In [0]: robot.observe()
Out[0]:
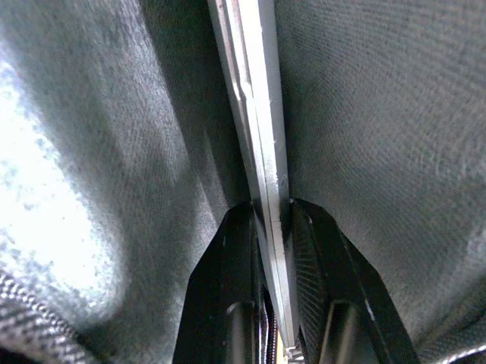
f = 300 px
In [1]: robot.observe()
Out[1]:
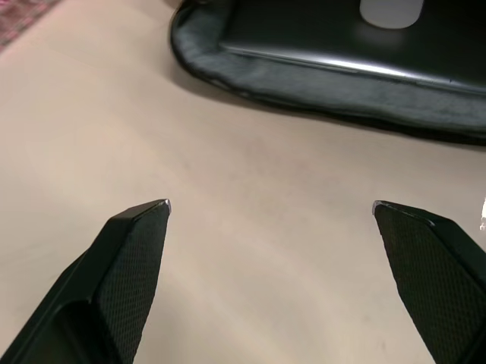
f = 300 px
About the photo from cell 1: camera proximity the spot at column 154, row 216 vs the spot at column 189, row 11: the spot at column 154, row 216
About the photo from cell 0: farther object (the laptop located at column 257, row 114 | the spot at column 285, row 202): the spot at column 285, row 202
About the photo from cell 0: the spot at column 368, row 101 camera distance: 0.070 m
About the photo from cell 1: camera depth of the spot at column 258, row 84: 0.260 m
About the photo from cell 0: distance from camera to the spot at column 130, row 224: 0.071 m
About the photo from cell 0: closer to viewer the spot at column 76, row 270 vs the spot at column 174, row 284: the spot at column 76, row 270
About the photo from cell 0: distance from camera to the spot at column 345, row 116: 0.079 m
